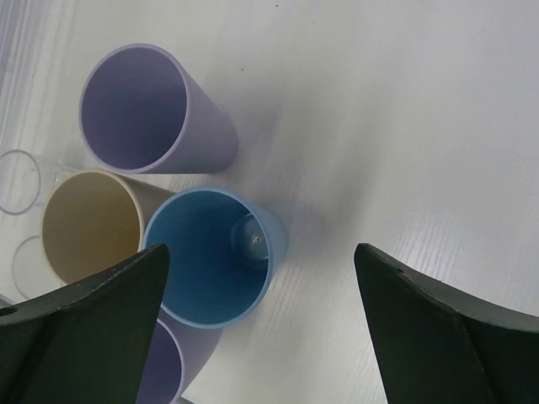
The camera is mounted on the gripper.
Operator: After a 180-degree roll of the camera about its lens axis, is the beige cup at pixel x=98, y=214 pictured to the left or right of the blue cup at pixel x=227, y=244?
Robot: right
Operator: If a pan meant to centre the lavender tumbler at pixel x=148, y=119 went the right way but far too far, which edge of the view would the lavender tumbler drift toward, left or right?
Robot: right
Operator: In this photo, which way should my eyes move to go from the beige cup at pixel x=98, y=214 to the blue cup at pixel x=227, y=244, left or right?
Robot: right
